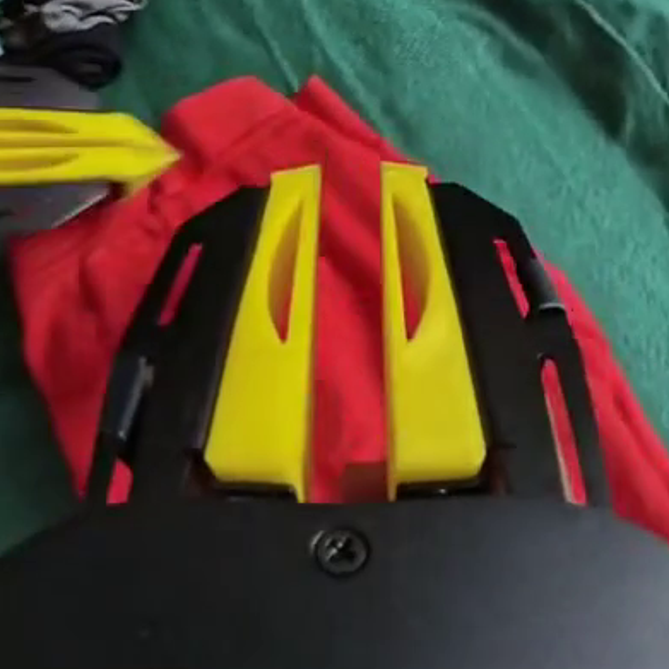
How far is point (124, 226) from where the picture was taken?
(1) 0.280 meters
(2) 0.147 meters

1

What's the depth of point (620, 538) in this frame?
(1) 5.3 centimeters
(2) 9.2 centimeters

1

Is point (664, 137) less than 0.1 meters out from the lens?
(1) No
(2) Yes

1

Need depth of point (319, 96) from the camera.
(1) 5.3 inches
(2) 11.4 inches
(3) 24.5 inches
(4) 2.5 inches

2

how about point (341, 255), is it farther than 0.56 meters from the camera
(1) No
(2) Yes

1

